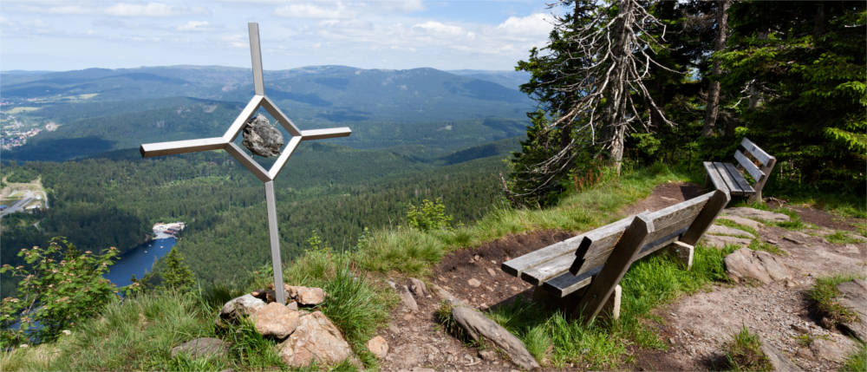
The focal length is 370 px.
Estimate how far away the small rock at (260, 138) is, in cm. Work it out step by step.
Edge pixels: (262, 114), (262, 157)
True size ~ 29.7 cm
Size in pixels = 157 - 114 = 43 px
Depth = focal length * true size / size in pixels = 370 * 29.7 / 43 = 255.6 cm
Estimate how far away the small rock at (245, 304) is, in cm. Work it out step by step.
Edge pixels: (220, 314), (264, 300)
True size ~ 31.3 cm
Size in pixels = sqrt((264 - 220)**2 + (314 - 300)**2) = 46 px
Depth = focal length * true size / size in pixels = 370 * 31.3 / 46 = 251.8 cm
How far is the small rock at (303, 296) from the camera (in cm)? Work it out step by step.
Edge pixels: (285, 292), (326, 295)
True size ~ 31.6 cm
Size in pixels = sqrt((326 - 285)**2 + (295 - 292)**2) = 41 px
Depth = focal length * true size / size in pixels = 370 * 31.6 / 41 = 285.2 cm
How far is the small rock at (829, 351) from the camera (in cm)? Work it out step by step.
Edge pixels: (809, 345), (849, 354)
True size ~ 27.6 cm
Size in pixels = sqrt((849 - 809)**2 + (354 - 345)**2) = 41 px
Depth = focal length * true size / size in pixels = 370 * 27.6 / 41 = 249.1 cm
